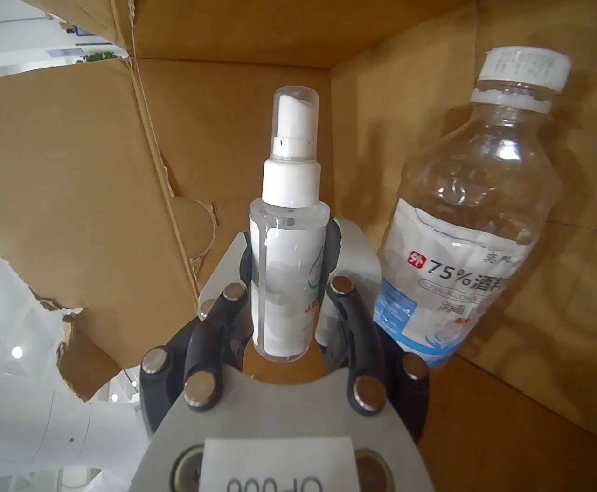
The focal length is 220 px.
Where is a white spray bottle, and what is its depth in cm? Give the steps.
Location: (289, 217)
Endpoints: (250, 220), (326, 227)
Size in the image = sqrt((326 - 250)^2 + (227 - 220)^2) = 76 px
True size: about 3.6 cm
Depth = focal length * true size / size in the image = 220 * 3.6 / 76 = 10.4 cm
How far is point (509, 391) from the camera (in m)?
0.122
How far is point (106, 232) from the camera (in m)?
0.148
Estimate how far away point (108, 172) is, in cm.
13.7
